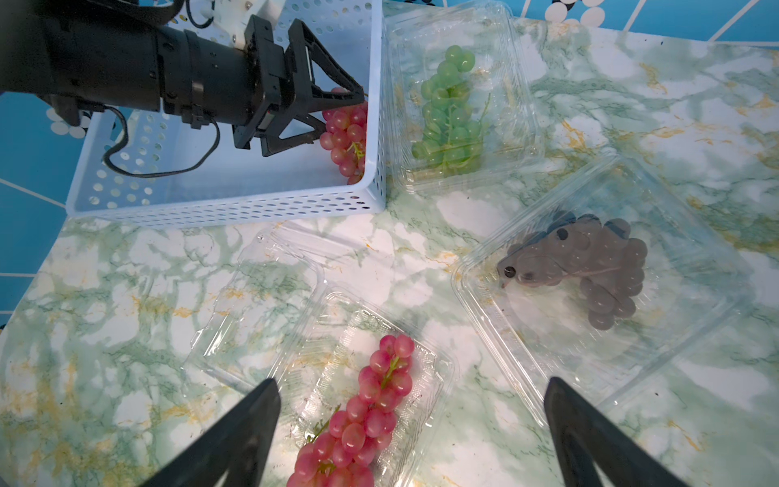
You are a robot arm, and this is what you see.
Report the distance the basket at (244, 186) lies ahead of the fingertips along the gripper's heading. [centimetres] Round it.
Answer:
27 cm.
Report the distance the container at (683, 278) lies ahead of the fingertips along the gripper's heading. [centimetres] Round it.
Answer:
14 cm.
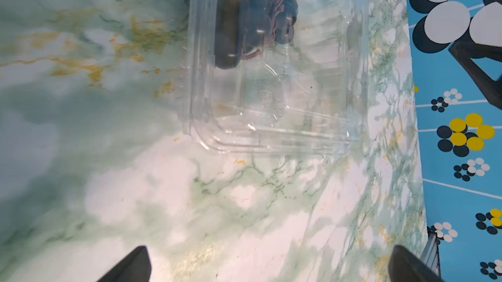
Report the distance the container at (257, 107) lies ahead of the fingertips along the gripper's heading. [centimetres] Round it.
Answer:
12 cm.
